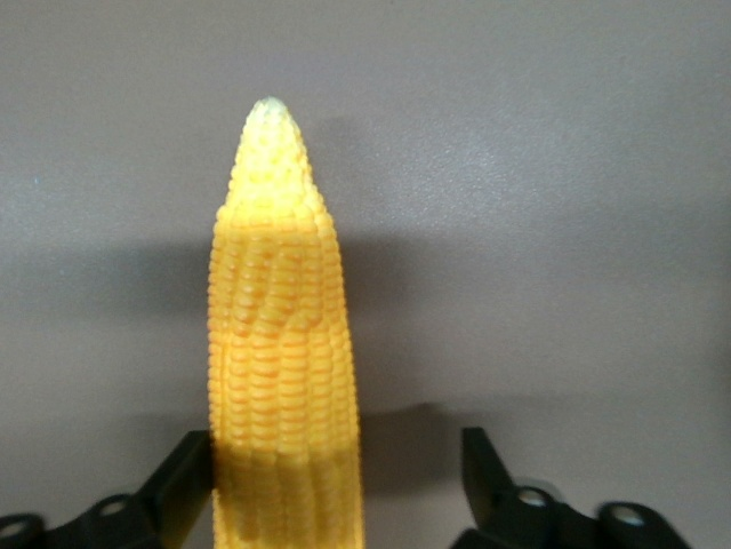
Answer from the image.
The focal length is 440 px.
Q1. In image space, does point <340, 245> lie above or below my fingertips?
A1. above

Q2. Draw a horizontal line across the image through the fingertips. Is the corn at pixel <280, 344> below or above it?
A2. above

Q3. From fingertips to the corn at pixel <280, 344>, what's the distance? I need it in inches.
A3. 2.1

